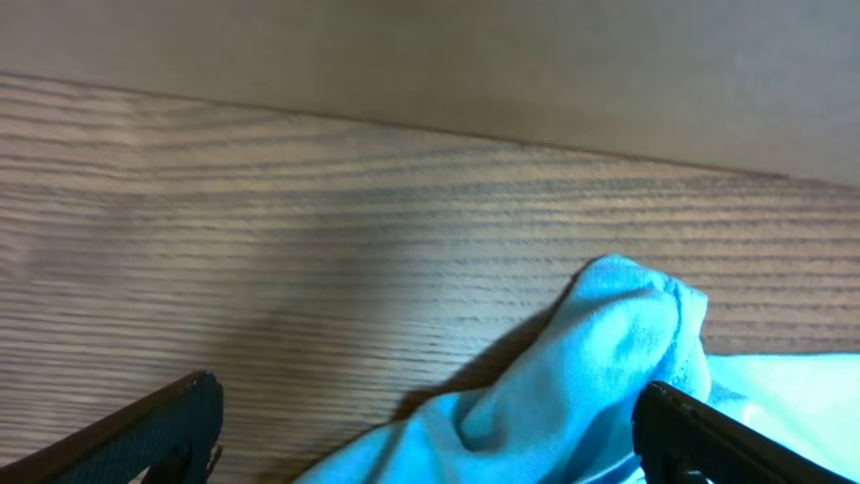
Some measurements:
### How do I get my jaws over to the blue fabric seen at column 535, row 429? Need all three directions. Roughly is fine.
36 mm to the right, 50 mm down, 35 mm forward

